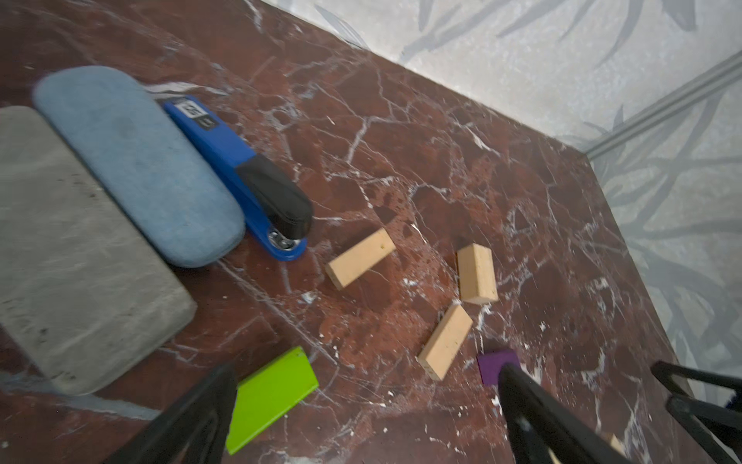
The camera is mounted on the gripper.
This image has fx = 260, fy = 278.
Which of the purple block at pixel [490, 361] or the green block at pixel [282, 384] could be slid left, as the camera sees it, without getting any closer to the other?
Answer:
The green block
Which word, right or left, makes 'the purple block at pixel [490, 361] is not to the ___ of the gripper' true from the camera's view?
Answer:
Left
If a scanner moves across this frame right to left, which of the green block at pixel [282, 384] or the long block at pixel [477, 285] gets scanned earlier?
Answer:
The long block
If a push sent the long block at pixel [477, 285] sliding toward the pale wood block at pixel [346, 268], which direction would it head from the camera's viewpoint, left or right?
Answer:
Left
